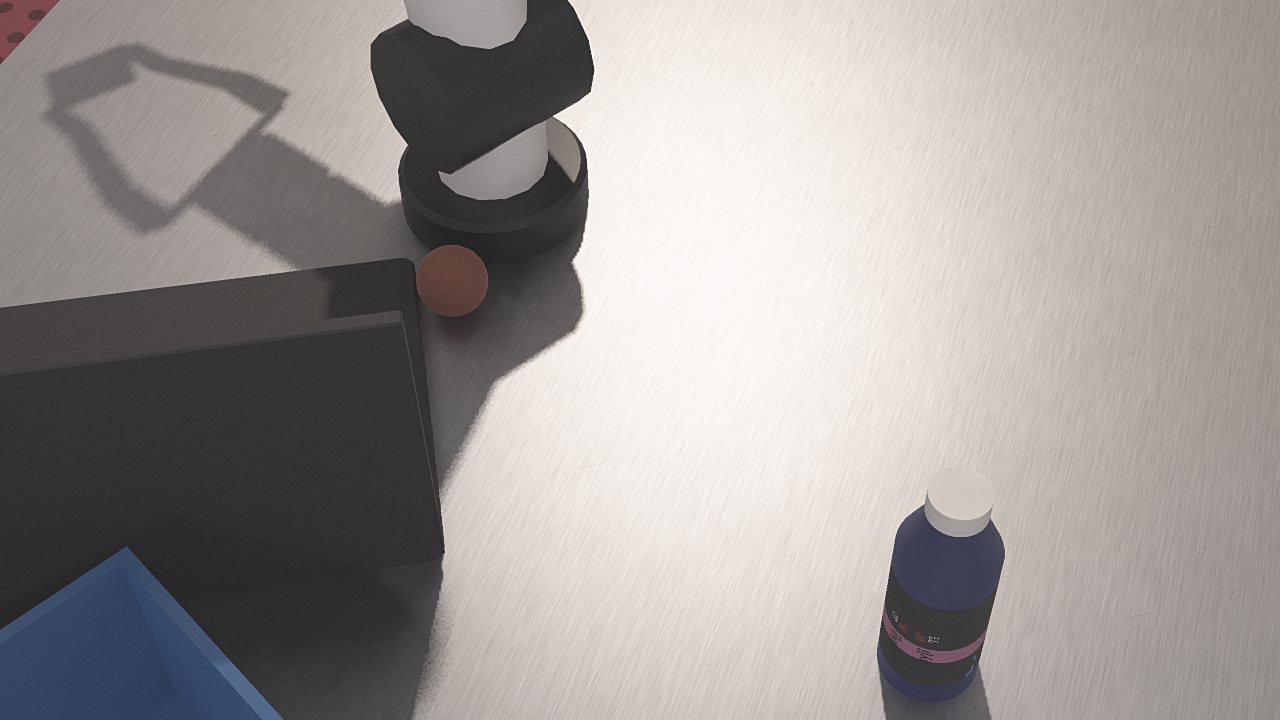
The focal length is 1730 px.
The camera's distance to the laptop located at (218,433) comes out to thirty-two inches.
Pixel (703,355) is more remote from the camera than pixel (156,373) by ten inches.
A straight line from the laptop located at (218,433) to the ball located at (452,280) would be ten inches long.
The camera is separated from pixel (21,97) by forty-seven inches.
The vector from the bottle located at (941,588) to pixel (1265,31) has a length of twenty-four inches.
